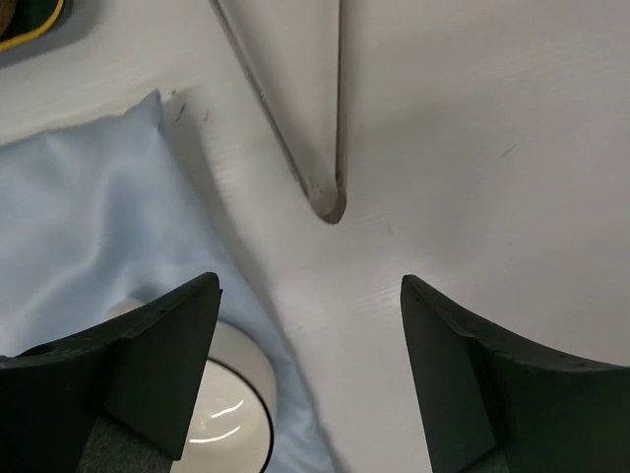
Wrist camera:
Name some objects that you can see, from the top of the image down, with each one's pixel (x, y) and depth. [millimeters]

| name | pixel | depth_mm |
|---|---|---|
| light blue cloth | [100, 214] | 201 |
| metal tongs | [332, 216] | 241 |
| white mug | [231, 429] | 241 |

